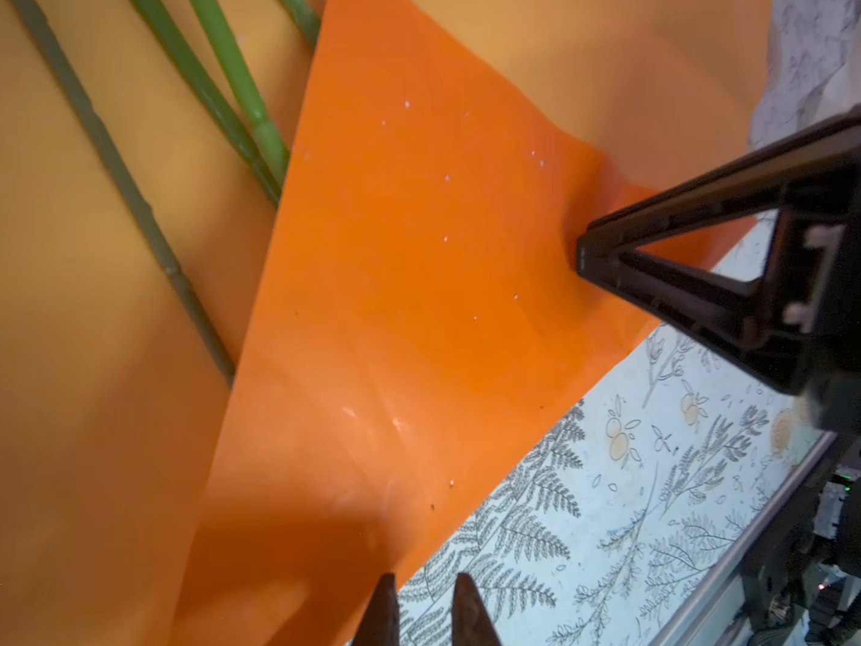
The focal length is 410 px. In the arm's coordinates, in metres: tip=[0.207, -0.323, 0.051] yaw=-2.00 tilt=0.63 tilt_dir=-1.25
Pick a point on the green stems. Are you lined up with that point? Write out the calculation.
Green stems: pixel (252, 103)
Where the gripper would land if lowered straight down: (362, 524)
Gap right in the picture ≈ -0.032 m
Gap up in the picture ≈ 0.108 m
Picture right, in the arm's axes = (cos(yaw), sin(yaw)) = (cos(-2.00), sin(-2.00)) = (-0.416, -0.909)
Picture up, in the arm's axes = (-sin(yaw), cos(yaw)) = (0.909, -0.416)
Move = gap right × picture right + gap up × picture up = -0.032 × (-0.416, -0.909) + 0.108 × (0.909, -0.416) = (0.111, -0.016) m
Goal = tip + move = (0.207, -0.323) + (0.111, -0.016) = (0.318, -0.339) m
Length of the move = √(0.111² + (-0.016)²) = 0.112 m
Lined up (within 0.02 m)? 0.112 ≥ 0.02, so no
